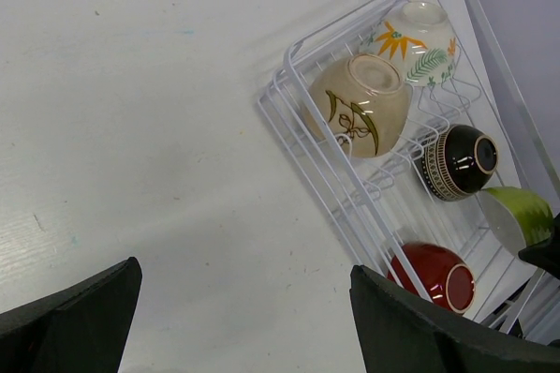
**Where does the leaf drawing at (435, 56) sit laterally compared with the fingertips?
[A] left by 8.1 in
[B] right by 8.1 in**
[B]

**Please find the distance between the yellow-green bowl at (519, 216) and the gripper's fingertips.
[A] 11.5 in
[B] 25.7 in
[C] 38.5 in
[D] 17.2 in**
[D]

**How far left or right of the fingertips is the dish rack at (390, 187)?
[A] right by 7.3 in
[B] left by 7.3 in**
[A]

**Tell me the along-axis distance from the gripper's tips to the leaf drawing at (435, 56).
[A] 4.3 in
[B] 13.3 in
[C] 7.6 in
[D] 2.4 in**
[B]

**Report the distance the dish rack lies ahead of the fingertips along the gripper's heading.
[A] 3.9 in
[B] 6.6 in
[C] 11.4 in**
[C]

